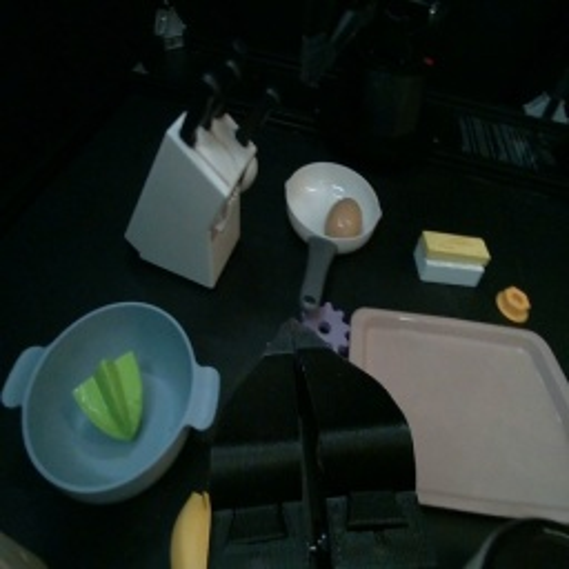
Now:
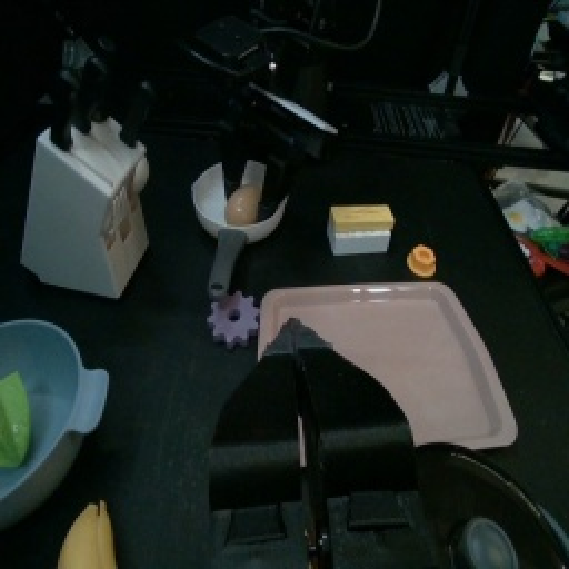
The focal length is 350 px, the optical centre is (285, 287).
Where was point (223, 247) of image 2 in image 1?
[314, 256]
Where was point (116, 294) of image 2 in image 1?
[211, 284]
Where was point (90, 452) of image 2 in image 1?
[189, 438]
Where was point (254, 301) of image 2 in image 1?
[343, 316]
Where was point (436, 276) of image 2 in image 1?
[529, 324]
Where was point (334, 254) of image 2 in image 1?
[421, 279]
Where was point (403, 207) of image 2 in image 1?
[495, 241]
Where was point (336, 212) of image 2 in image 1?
[429, 238]
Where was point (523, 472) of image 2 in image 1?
out of view
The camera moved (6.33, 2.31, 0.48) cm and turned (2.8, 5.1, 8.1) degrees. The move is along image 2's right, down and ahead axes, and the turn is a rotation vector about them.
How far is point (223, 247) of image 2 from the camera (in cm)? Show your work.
Same point in image 1: (314, 256)
Lens distortion: small, but non-square pixels can throw off triangulation
Estimated depth ≈ 36.6 cm
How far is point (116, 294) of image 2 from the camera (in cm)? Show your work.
Same point in image 1: (211, 284)
Lens distortion: small
With the camera's turn undone = (211, 284) rotated by (-2.8, -5.1, -8.1) degrees = (179, 314)
Parallax in x = 179 - 116 = 63 px
Pixels from centre = 179 - 285 = -106 px
Depth = (focal length · move right - pixels from centre · move ahead) / parallax = (350 · 6.33 - (-106) · 0.48) / 63 = (2215.5 - (-50.88)) / 63 = 2266.38 / 63 = 36.0 cm
